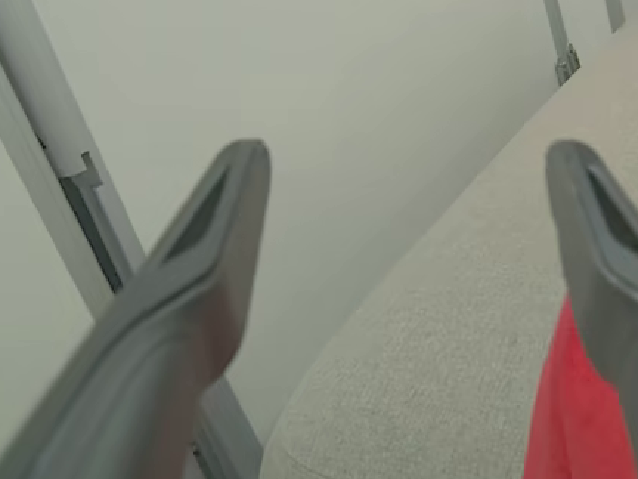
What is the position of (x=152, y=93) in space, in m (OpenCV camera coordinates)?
(-0.163, -0.146, 0.739)

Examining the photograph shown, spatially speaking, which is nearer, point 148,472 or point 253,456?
point 148,472

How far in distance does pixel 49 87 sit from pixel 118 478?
656 mm

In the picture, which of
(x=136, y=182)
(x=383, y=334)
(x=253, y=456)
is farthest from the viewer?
(x=253, y=456)

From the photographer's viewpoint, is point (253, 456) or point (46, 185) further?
point (253, 456)

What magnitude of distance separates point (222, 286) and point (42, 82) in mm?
636

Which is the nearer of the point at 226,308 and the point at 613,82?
the point at 226,308

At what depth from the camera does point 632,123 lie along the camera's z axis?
62.8 cm

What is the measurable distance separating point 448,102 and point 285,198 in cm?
39.4

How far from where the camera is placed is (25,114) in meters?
0.663

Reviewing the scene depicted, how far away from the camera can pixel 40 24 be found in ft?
2.145

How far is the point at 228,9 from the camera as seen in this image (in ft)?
2.624

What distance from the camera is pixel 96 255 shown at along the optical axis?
2.379 feet

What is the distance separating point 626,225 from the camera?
8.2 cm

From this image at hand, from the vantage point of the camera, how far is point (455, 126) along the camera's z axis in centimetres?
114.8

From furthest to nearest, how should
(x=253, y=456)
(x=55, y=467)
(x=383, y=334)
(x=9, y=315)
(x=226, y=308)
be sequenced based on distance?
(x=253, y=456)
(x=9, y=315)
(x=383, y=334)
(x=226, y=308)
(x=55, y=467)

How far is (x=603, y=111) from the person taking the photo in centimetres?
67.8

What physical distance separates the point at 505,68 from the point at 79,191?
2.729 ft

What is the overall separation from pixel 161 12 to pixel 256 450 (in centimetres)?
48.1

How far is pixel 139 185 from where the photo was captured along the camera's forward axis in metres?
0.739

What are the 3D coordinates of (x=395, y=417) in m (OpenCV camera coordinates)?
(0.048, 0.106, 0.458)

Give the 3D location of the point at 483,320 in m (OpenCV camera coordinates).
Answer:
(0.110, 0.053, 0.483)

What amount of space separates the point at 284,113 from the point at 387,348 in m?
0.432
